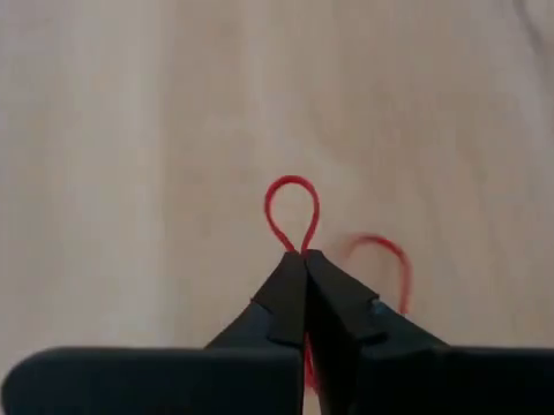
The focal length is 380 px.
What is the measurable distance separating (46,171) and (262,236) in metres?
0.10

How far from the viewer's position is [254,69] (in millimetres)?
179

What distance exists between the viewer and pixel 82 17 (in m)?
0.19

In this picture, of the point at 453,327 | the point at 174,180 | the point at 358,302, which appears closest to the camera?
the point at 358,302

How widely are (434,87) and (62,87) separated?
17.7 cm

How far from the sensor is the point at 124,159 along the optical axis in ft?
0.55

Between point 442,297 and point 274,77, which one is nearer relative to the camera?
point 442,297

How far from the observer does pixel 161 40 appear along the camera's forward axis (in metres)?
0.18

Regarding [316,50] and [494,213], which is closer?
[494,213]

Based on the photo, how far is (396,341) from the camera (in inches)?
2.31

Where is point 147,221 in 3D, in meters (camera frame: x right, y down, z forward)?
(-0.056, 0.006, 0.161)

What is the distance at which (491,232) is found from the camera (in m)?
0.15

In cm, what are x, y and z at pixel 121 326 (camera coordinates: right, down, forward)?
(-6.3, 4.8, 14.9)

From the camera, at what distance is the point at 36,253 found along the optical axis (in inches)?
6.24

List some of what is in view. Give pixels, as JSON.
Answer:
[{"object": "red rubber band", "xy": [292, 216]}]

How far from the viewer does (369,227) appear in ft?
0.51

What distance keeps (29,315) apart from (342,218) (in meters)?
0.14

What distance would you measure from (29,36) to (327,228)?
0.592 feet
